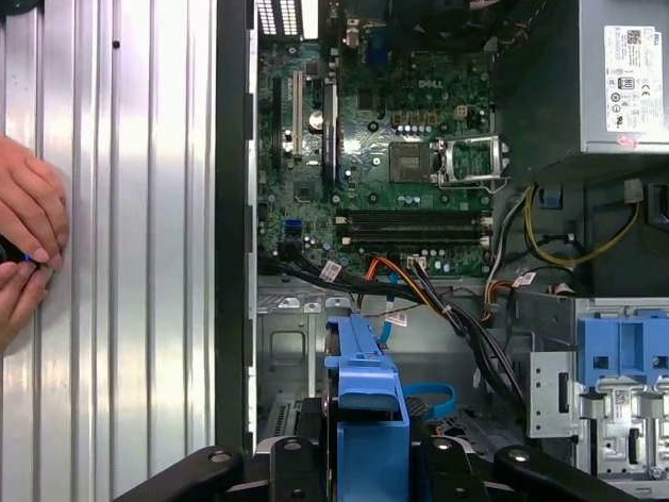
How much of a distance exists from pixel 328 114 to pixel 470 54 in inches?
7.42

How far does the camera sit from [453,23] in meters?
0.357

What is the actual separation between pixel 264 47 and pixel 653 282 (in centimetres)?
42.8

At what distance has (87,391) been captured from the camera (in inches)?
17.40

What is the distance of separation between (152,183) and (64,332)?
0.605 feet

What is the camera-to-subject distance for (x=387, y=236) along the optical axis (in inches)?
17.00

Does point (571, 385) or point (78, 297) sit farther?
point (78, 297)

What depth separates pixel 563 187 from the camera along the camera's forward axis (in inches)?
18.00

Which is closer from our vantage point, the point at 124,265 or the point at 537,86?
the point at 537,86

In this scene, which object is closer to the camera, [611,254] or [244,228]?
[244,228]

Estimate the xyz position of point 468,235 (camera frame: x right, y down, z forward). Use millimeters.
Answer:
(139, -16, 438)

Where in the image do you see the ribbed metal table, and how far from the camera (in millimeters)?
(132,314), 446 millimeters

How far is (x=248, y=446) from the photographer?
0.916ft

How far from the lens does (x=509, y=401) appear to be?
328 mm

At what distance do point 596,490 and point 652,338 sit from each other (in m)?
0.261

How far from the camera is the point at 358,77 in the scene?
1.458 ft

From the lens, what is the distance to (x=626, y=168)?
35.3cm

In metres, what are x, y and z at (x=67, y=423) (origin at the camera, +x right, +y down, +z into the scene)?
(-0.284, 0.184, 0.440)
